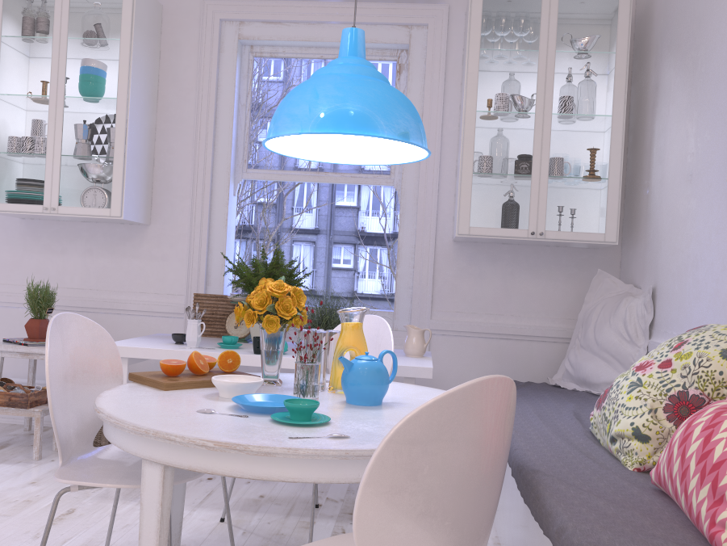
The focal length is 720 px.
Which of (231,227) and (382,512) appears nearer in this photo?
(382,512)

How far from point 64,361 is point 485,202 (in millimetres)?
2349

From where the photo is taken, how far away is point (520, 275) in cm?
408

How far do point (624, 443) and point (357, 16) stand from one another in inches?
118

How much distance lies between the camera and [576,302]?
4056mm

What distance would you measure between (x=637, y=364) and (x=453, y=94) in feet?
7.50

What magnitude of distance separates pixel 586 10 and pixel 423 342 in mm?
1894

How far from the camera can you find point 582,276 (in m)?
4.05

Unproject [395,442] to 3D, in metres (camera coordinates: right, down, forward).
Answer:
(0.05, 0.24, 1.03)

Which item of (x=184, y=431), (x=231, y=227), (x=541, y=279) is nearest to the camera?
(x=184, y=431)

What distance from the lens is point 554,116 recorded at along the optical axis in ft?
12.1

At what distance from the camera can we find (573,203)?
145 inches

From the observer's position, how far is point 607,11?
368 centimetres

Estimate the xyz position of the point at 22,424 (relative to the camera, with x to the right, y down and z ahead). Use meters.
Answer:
(-2.04, 0.90, 4.24)

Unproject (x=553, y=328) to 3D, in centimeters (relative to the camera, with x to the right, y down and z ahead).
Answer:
(107, 31, 404)

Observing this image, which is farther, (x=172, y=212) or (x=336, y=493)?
(x=172, y=212)

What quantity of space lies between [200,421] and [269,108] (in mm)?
3024

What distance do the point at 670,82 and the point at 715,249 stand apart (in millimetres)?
1025

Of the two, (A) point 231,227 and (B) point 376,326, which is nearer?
(B) point 376,326

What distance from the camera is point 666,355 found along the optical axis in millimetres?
2197

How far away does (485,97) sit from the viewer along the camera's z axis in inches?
147

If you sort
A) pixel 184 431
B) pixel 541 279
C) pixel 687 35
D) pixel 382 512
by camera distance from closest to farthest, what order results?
1. pixel 382 512
2. pixel 184 431
3. pixel 687 35
4. pixel 541 279

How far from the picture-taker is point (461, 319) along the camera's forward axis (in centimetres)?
410
